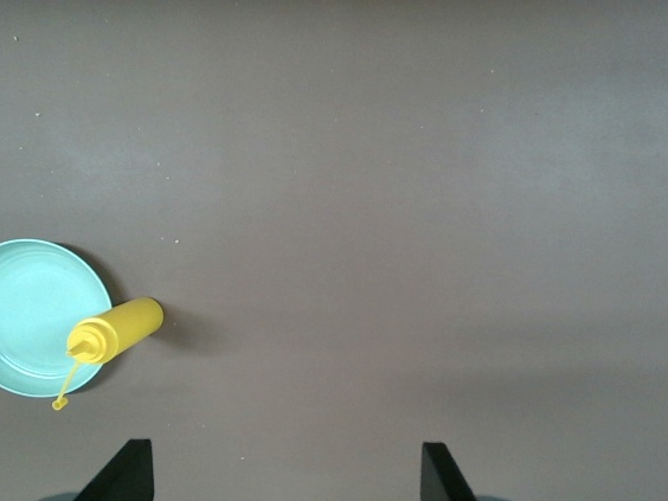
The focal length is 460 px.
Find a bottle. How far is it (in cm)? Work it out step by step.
Pixel: (107, 334)
Edges: (106, 311), (122, 351)
Apparent size = √((122 − 106)² + (351 − 311)²) = 43 px
Actual size ≈ 4.4 cm
Distance = focal length × actual size / apparent size = 460 × 4.4 / 43 = 47.1 cm
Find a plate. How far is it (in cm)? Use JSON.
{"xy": [23, 295], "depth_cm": 57.3}
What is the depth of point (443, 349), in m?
0.578
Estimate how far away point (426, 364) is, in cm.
58.1
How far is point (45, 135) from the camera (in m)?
0.550
